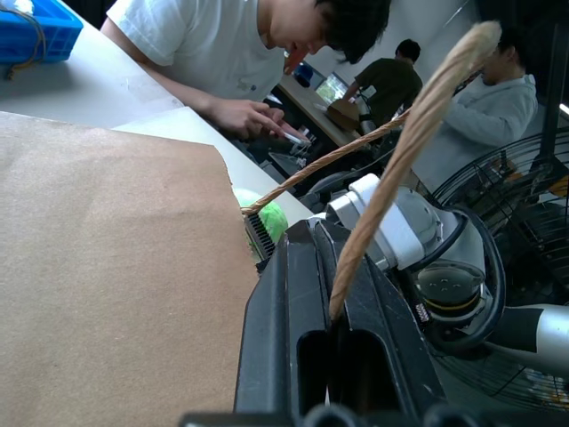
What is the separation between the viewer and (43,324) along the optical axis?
0.111 metres

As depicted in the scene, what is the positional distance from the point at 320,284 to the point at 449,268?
0.747ft

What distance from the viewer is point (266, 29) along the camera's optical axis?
2.551 feet

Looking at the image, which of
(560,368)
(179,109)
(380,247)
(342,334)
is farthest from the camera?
(179,109)

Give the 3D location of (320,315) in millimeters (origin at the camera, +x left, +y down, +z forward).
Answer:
(-6, 18, 62)

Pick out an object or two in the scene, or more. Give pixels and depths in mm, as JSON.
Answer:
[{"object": "twine handle", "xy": [404, 150], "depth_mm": 57}]

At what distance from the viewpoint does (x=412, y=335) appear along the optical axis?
0.201 ft

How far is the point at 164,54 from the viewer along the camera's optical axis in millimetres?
688

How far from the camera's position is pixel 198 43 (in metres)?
0.719

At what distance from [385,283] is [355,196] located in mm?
153

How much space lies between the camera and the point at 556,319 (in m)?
0.308

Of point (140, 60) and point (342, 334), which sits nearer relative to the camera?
point (342, 334)

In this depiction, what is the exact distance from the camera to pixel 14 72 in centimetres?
35.1

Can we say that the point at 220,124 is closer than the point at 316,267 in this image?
No

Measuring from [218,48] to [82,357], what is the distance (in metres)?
0.755

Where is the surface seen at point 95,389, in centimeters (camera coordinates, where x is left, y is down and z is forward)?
(5.9, 5.5, 10.8)

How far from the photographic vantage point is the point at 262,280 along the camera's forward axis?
0.070 meters

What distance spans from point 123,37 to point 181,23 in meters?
0.115
